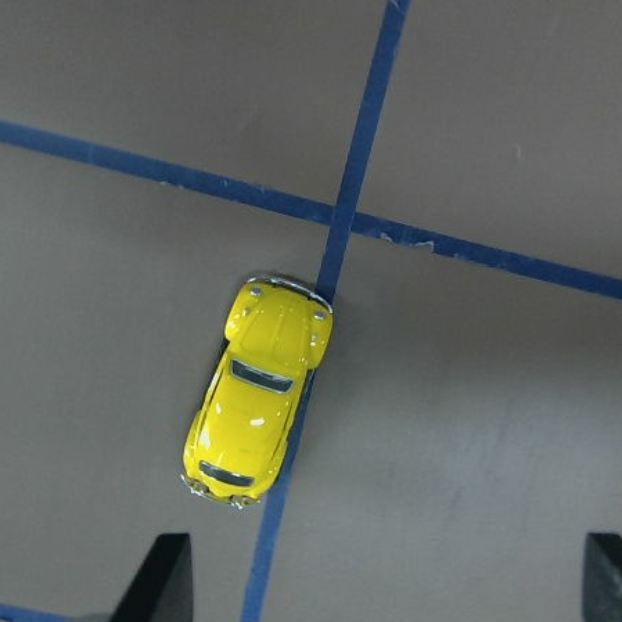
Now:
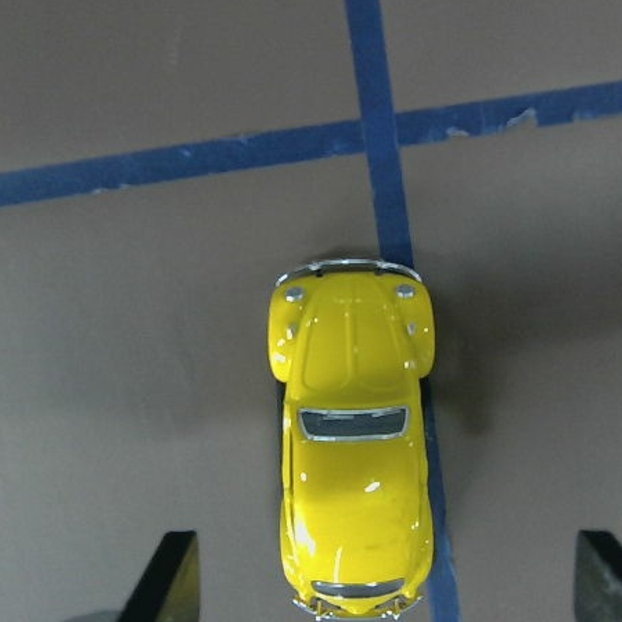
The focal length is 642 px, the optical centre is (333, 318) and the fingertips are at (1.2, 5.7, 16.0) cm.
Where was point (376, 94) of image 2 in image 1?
[348, 196]
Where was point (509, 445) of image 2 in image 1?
[346, 430]
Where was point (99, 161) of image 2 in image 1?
[172, 166]
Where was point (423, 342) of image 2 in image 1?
[317, 349]
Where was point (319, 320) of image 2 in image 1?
[263, 312]
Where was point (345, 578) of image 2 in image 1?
[222, 465]
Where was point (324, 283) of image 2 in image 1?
[275, 292]
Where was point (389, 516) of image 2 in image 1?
[261, 437]
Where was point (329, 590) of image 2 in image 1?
[208, 471]
